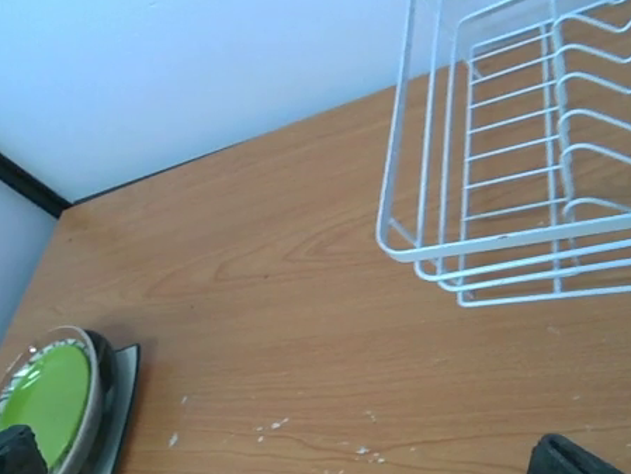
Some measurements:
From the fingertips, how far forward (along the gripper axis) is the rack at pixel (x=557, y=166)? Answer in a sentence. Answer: The gripper's remaining advance to be level with the rack at pixel (x=557, y=166) is 13.0 in.
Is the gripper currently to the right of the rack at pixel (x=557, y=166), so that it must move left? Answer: No
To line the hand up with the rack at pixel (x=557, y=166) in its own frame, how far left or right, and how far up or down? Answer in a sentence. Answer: Aligning the claw with the rack at pixel (x=557, y=166) in the gripper's own frame takes 8.0 in right and 2.1 in down.
